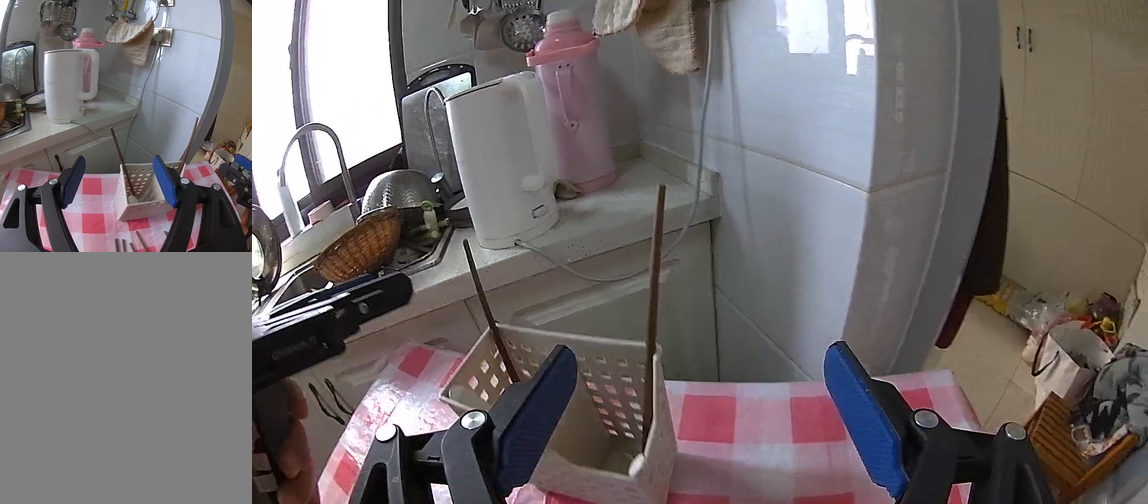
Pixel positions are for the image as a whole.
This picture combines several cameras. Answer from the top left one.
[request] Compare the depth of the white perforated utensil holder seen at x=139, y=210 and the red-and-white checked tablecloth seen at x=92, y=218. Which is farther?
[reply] red-and-white checked tablecloth
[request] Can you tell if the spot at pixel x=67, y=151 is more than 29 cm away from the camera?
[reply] yes
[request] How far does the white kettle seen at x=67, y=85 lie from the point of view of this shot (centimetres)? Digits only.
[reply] 32.2
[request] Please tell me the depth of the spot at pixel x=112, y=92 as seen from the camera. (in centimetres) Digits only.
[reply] 68.3
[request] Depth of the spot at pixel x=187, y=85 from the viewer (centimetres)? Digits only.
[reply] 39.2
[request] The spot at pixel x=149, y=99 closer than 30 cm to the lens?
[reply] no
